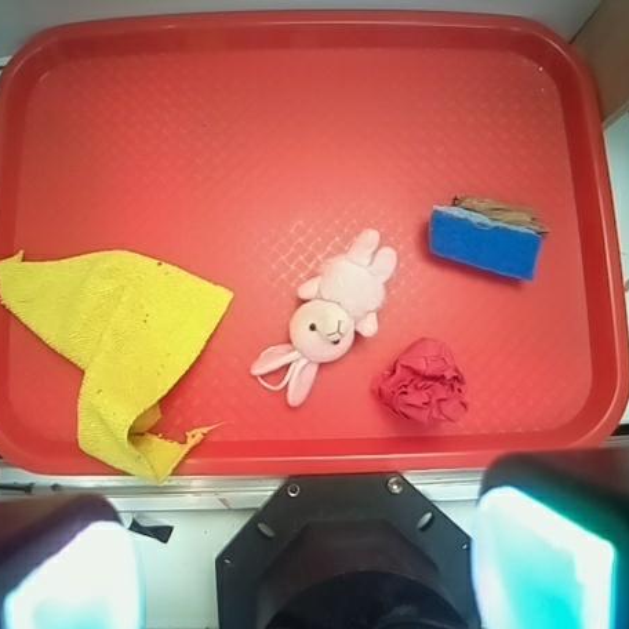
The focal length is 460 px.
Pulling the red paper seen at x=421, y=382 toward the side edge of the photo it's farthest from: left or right?
Left.
If the image centre were the origin and the x-axis pointed left, would the red paper seen at x=421, y=382's x value be negative or positive?
Negative.
